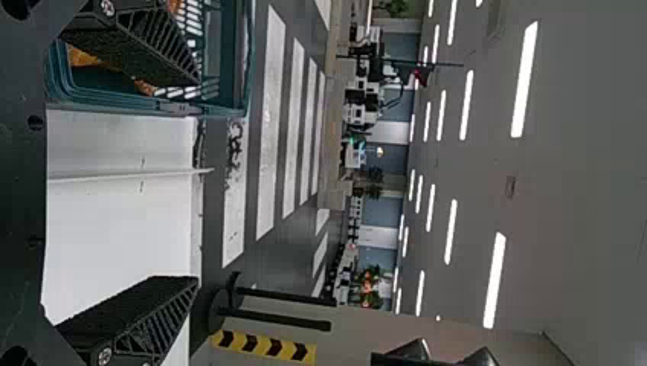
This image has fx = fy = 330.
(1) Range to the spot at (479, 340), in centimeters? Round it. Write numbers in words.
Solution: two hundred seventy-one centimetres
(2) whats closer to the camera the spot at (351, 218) or the spot at (617, 32)
Solution: the spot at (617, 32)
(3) How much larger is the depth of the spot at (408, 110) than that of the spot at (597, 266), in centimeters? Round it. Write numbers in words.
Solution: one thousand one hundred eighty-two centimetres
(4) In terms of distance from the camera, by what margin does the spot at (495, 49) exceed the spot at (67, 221), in centimeters? Round it. Write numbers in words.
Solution: four hundred fifty-three centimetres
